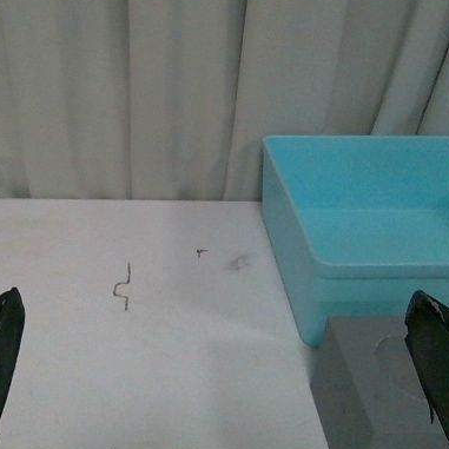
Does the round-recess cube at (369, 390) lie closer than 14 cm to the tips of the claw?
no
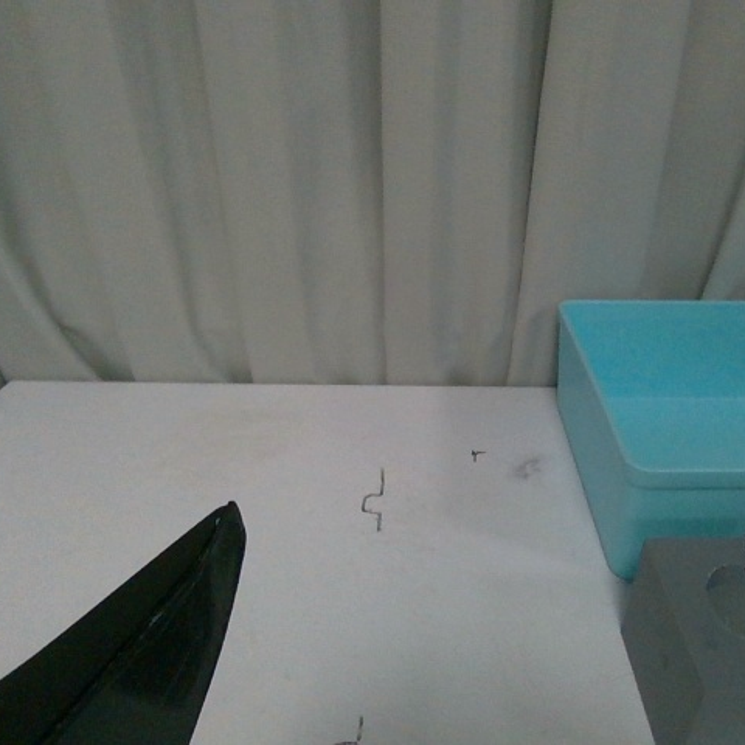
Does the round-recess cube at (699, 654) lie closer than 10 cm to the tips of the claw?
no
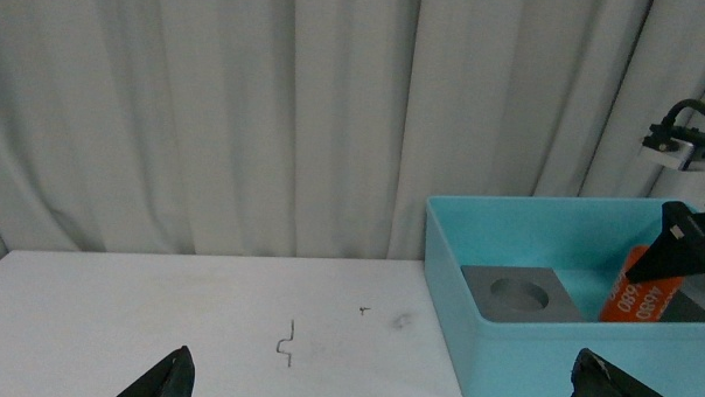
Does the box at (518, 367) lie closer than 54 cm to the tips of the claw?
yes
